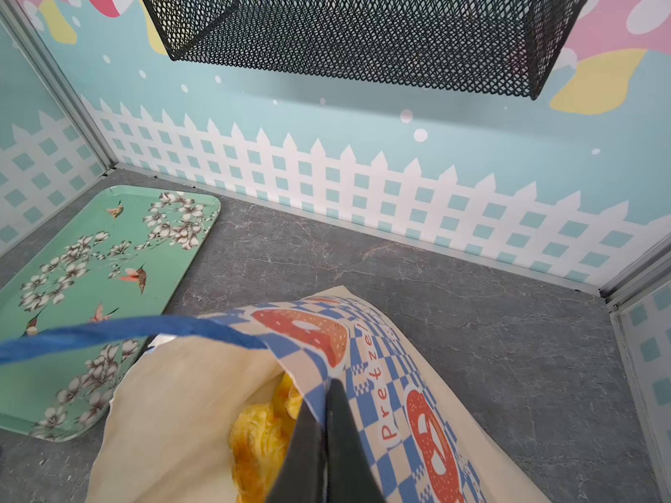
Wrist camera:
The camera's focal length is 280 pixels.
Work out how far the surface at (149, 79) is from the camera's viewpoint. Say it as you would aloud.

Five hundred forty-five millimetres

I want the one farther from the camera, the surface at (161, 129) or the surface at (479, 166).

The surface at (161, 129)

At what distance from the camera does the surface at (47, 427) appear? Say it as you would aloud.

Three hundred seventy-four millimetres

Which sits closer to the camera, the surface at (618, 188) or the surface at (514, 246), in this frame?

The surface at (618, 188)

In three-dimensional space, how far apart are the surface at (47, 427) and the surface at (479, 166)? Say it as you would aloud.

Seven hundred thirteen millimetres

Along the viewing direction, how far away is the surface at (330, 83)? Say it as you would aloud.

Four hundred thirty-six millimetres

